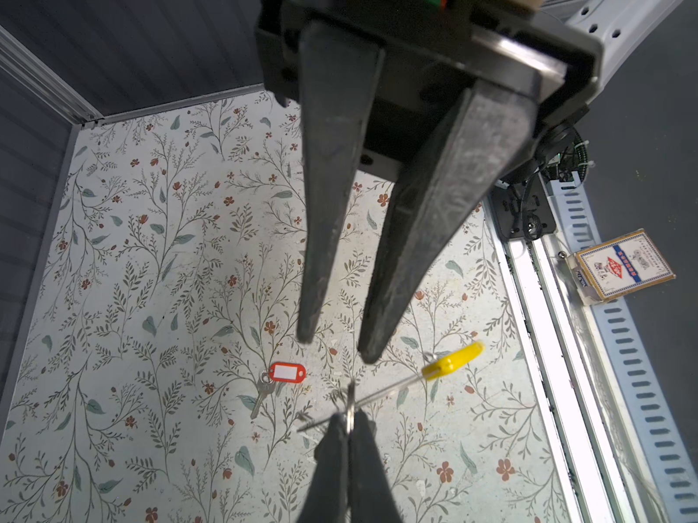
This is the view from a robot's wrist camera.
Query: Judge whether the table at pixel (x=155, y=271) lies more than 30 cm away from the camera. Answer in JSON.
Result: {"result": true}
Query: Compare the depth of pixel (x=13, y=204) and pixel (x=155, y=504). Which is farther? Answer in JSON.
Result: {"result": "pixel (x=13, y=204)"}
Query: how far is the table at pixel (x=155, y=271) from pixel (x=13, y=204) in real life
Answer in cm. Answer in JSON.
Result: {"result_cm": 28.6}
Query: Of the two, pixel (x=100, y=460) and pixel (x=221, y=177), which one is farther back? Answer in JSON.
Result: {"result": "pixel (x=221, y=177)"}
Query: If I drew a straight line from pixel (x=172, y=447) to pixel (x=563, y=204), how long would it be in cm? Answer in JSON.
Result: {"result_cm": 59.5}
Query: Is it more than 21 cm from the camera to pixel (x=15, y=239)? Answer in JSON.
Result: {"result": true}
